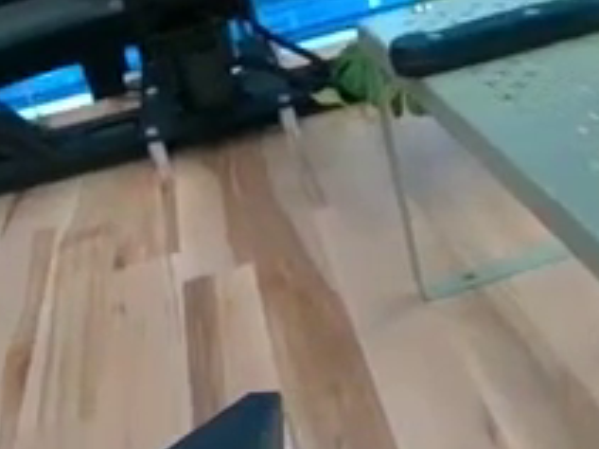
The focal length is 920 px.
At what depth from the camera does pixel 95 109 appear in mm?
887

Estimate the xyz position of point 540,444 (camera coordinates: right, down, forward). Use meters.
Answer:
(0.101, 0.092, 0.373)

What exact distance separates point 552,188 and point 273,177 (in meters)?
0.44

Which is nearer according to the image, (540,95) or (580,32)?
(540,95)

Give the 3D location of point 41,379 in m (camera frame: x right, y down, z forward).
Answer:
(-0.138, 0.084, 0.509)

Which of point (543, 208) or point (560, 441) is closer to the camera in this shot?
point (543, 208)

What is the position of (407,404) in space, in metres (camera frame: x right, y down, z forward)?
(0.050, 0.083, 0.418)

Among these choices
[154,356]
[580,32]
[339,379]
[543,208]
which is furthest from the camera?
[154,356]

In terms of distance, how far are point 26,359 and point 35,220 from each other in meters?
0.20

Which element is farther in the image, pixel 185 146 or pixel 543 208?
pixel 185 146

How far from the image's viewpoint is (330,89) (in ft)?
2.54

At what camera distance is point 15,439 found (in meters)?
0.47

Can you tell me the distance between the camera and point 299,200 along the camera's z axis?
2.077 ft

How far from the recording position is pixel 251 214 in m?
0.63

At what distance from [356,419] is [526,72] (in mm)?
178

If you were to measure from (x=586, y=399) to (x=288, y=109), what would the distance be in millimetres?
421

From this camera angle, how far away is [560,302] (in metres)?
0.46

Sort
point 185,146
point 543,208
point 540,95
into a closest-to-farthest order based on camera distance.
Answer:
point 543,208, point 540,95, point 185,146

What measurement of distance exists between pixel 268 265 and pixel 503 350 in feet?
0.58

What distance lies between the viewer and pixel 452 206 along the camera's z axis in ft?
1.89

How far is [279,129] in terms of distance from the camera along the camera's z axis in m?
0.76

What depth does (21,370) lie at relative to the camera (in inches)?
20.58

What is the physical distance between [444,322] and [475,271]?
0.154ft
